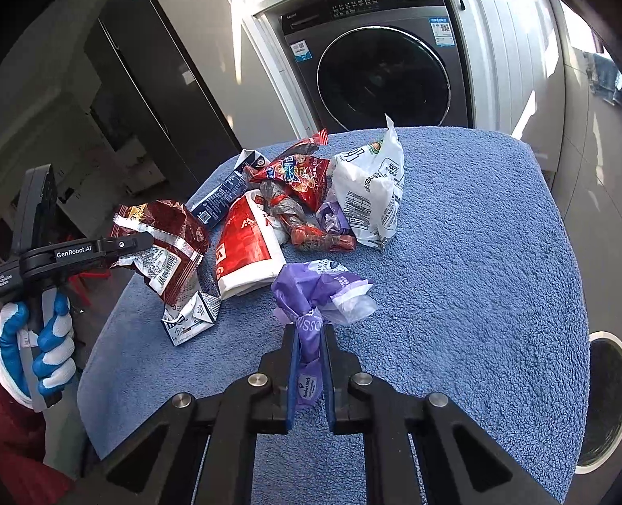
[request] need distance the crumpled purple wrapper at (316,290) to the white bag at (372,193)
[reply] 8.3 cm
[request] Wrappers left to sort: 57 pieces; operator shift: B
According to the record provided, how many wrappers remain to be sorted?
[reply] There are 57 pieces left to sort.
[request] Please tell me the depth of the crumpled purple wrapper at (316,290) as seen from the camera.
[reply] 13.8 cm
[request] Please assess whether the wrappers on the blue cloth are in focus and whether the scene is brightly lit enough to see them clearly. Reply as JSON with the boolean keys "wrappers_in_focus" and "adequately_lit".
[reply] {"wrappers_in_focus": true, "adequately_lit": true}
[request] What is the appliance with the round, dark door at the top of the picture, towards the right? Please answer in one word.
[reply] Washer
[request] whats closer to the camera the red snack bag at (300,169) or the white bag at (372,193)
[reply] the white bag
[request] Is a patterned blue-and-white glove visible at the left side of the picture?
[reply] Yes, it is visible.
